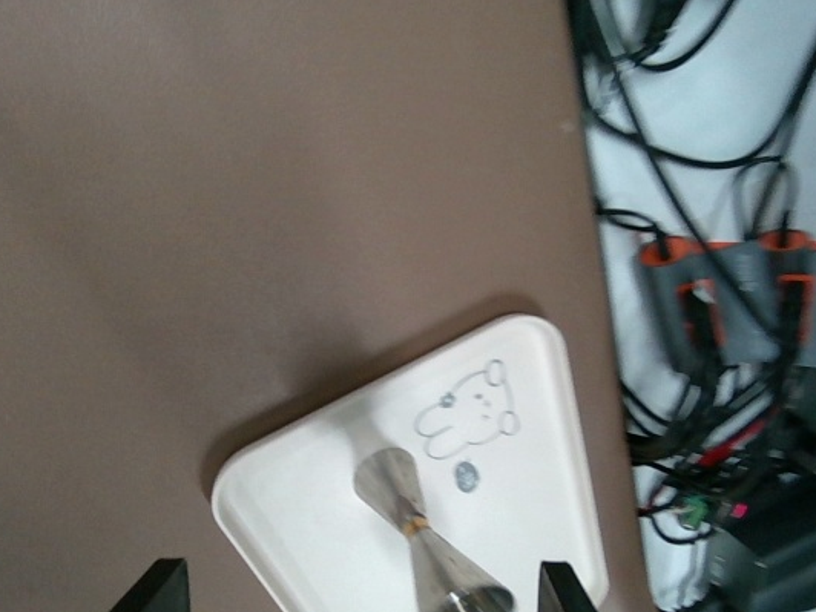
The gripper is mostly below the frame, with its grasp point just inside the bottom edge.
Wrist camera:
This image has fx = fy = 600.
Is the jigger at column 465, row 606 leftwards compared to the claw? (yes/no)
No.
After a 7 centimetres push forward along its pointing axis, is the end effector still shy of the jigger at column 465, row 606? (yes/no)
Yes.
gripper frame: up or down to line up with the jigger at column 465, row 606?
Down.
